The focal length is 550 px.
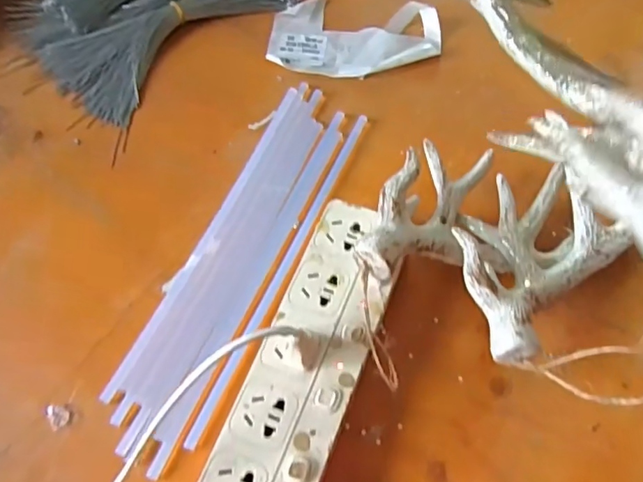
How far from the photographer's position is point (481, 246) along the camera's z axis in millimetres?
408

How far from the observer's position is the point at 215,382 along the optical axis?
390 millimetres

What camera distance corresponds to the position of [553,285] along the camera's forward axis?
375mm

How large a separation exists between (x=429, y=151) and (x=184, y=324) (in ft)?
0.749

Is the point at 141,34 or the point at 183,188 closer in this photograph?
the point at 183,188

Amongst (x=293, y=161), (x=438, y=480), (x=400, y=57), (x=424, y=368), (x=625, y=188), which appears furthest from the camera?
(x=400, y=57)

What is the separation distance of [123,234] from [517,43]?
32.4cm

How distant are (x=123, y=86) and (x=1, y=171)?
0.123 metres

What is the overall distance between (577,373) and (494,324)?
9.1 centimetres

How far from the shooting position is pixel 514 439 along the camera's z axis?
36.3 centimetres

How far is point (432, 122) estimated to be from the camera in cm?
49.0

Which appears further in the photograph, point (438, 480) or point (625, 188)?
point (438, 480)

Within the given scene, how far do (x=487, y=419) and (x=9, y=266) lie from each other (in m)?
0.372

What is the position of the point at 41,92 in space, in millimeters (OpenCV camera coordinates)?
(-252, -135, 526)

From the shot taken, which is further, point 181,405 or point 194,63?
point 194,63

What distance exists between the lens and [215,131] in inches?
19.57

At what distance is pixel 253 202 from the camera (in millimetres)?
452

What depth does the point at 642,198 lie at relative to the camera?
8.58 inches

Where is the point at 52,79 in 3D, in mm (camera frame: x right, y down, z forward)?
(-245, -148, 530)

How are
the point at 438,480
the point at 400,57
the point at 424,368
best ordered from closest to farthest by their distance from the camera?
1. the point at 438,480
2. the point at 424,368
3. the point at 400,57

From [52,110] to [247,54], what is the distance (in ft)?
0.588

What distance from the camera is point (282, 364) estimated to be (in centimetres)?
36.6

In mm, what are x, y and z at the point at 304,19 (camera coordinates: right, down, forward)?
(-16, -222, 554)
